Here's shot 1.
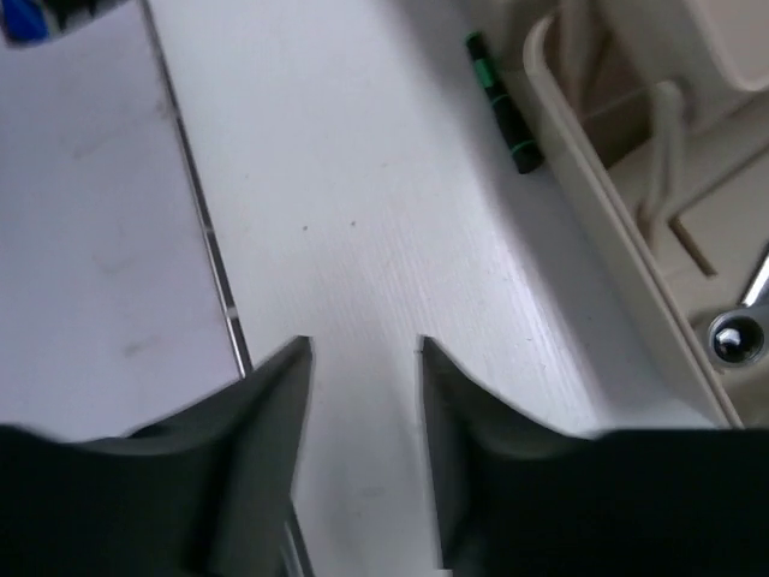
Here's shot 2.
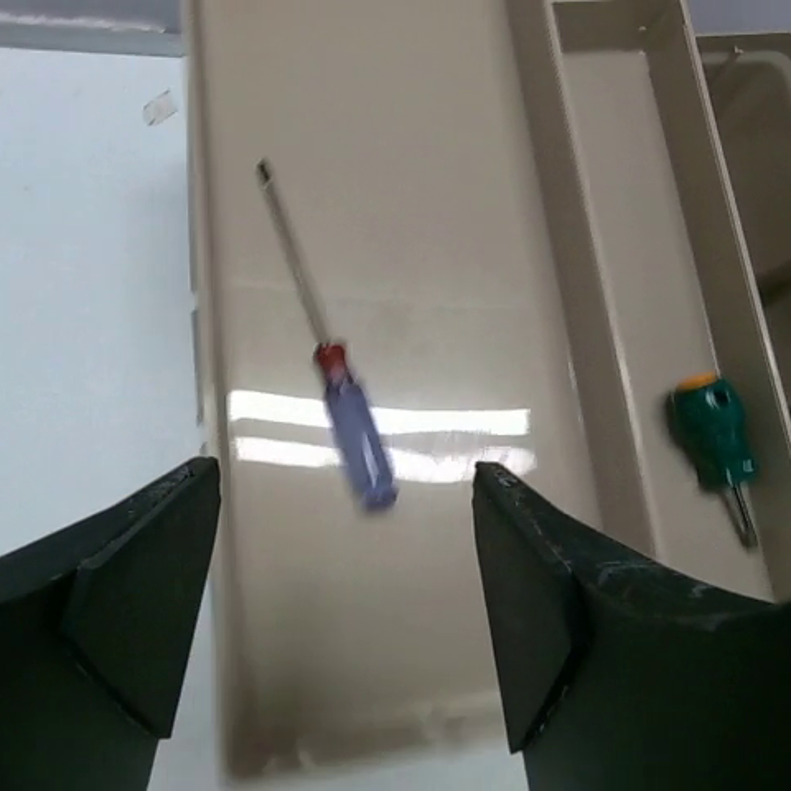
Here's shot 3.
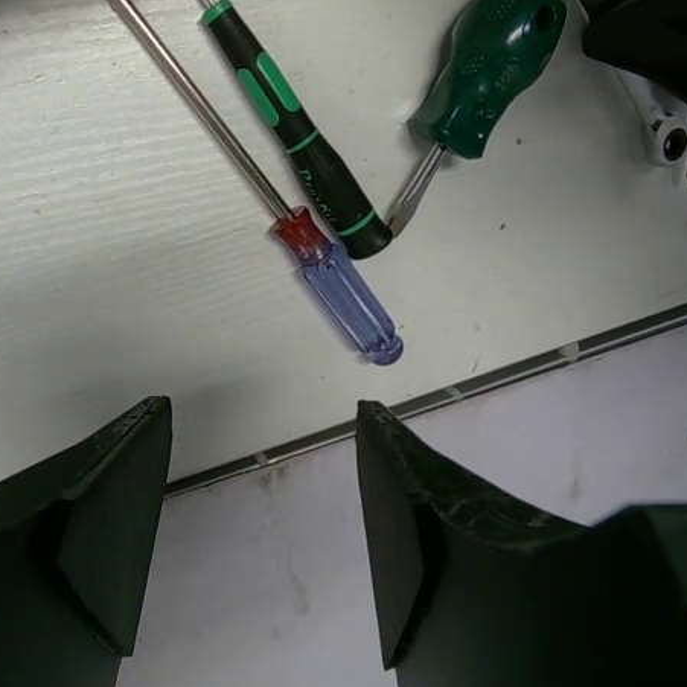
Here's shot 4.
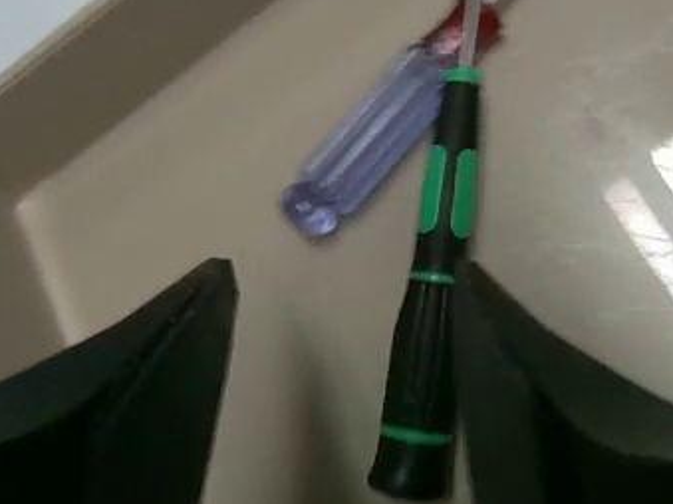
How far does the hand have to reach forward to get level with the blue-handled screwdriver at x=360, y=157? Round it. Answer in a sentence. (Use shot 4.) The remaining forward travel before the fingers are even with the blue-handled screwdriver at x=360, y=157 is 0.04 meters.
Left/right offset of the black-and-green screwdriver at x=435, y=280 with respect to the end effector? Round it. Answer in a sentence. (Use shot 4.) The arm's lateral step to align the jaws with the black-and-green screwdriver at x=435, y=280 is 0.02 meters to the right.
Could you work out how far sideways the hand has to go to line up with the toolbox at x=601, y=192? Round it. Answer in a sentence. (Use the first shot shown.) The arm's lateral step to align the jaws with the toolbox at x=601, y=192 is 0.10 meters to the right.
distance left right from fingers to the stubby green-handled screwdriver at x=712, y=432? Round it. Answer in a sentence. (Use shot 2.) The lateral offset of the stubby green-handled screwdriver at x=712, y=432 from the gripper fingertips is 0.19 meters to the right.
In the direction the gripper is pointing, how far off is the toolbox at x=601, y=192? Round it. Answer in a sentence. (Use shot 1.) Counting only the direction the gripper points, the toolbox at x=601, y=192 is ahead of the jaw tips by 0.07 meters.
